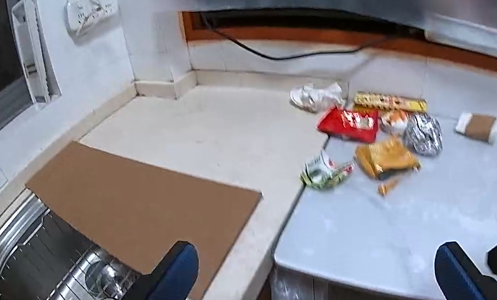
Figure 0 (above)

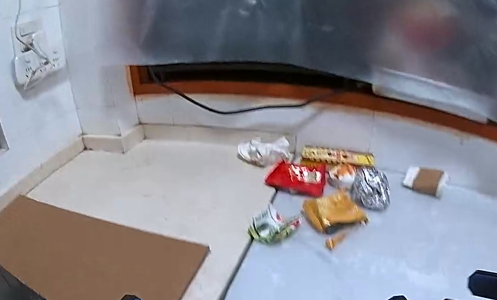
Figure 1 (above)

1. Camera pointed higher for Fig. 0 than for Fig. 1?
No.
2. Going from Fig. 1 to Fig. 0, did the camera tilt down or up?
Down.
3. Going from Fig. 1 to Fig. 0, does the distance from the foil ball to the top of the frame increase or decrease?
Decrease.
